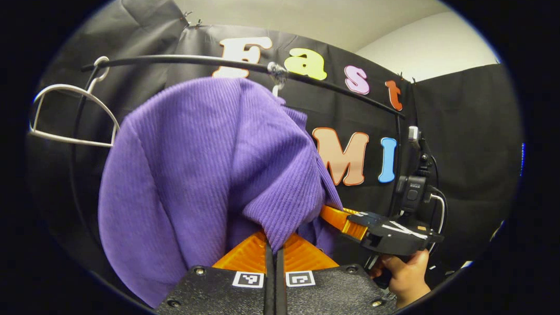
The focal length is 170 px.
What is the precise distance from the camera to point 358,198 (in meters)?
0.72

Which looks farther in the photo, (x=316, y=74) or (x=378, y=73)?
(x=378, y=73)

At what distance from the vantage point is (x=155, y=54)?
0.39 m

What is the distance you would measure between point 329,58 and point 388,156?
0.69 m

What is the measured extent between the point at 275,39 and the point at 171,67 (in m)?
0.56

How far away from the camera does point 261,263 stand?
0.276ft

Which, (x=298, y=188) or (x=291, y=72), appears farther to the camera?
(x=291, y=72)

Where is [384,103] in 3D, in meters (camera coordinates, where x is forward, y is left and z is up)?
(0.816, -0.640, 0.362)

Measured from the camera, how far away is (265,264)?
0.08m

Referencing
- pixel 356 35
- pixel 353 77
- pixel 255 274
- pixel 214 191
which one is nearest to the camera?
pixel 255 274

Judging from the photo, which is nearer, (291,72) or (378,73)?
(291,72)

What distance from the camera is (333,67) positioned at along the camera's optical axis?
744 millimetres

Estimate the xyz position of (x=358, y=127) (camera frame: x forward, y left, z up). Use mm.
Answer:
(720, -373, 159)

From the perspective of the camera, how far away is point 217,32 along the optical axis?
0.61 m

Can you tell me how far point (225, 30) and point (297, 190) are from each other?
40.24 inches

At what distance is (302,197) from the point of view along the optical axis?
113 mm

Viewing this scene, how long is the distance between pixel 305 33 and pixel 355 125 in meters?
1.79

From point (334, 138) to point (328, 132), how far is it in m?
0.04

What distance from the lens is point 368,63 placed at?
842 mm

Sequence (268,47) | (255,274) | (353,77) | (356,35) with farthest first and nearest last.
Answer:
(356,35), (353,77), (268,47), (255,274)

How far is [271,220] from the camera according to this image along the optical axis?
0.350 ft

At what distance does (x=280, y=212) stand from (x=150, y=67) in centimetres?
71.1

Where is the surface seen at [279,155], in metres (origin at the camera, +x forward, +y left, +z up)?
(0.120, 0.000, 0.001)
